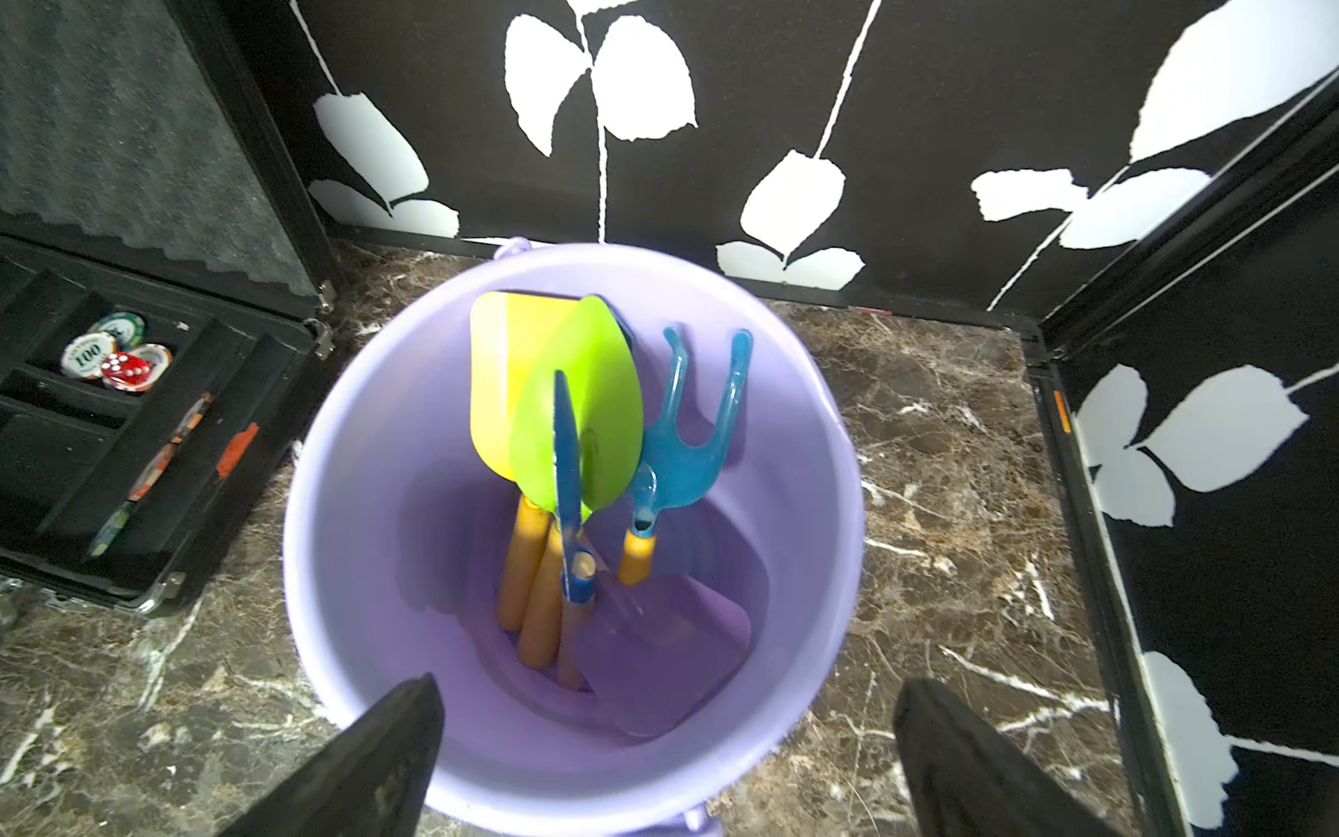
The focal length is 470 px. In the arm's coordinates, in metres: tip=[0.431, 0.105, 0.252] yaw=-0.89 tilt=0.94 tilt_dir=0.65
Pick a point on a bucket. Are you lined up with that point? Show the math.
Bucket: at (397, 524)
Spot straight below the gripper: (654, 694)
Error right in the image ≈ -0.114 m
Error up in the image ≈ 0.061 m
Image right, in the arm's axes = (cos(yaw), sin(yaw)) = (cos(-0.89), sin(-0.89)) = (0.629, -0.777)
Image up, in the arm's axes = (-sin(yaw), cos(yaw)) = (0.777, 0.629)
Move = error right × image right + error up × image up = -0.114 × (0.629, -0.777) + 0.061 × (0.777, 0.629) = (-0.024, 0.127) m
New position = tip + move = (0.431, 0.105) + (-0.024, 0.127) = (0.407, 0.232) m
Distance to move = √((-0.024)² + 0.127²) = 0.129 m
Lined up (within 0.02 m)? 0.129 ≥ 0.02, so no
